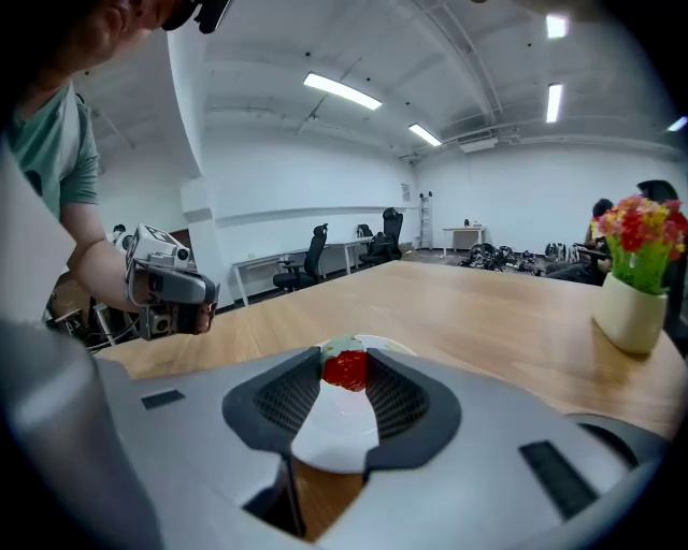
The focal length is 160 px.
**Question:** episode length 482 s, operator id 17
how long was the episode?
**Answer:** The episode was 482 s long.

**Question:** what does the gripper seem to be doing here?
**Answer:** Picking or placing a strawberry-like item

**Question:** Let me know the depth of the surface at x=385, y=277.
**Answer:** 0.47 m

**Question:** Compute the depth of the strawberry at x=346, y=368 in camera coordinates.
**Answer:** 0.09 m

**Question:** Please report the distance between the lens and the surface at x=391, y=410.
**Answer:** 0.07 m

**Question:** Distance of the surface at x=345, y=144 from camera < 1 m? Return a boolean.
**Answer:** False

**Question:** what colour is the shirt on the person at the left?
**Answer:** Green

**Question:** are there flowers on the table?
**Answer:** Yes, on the right

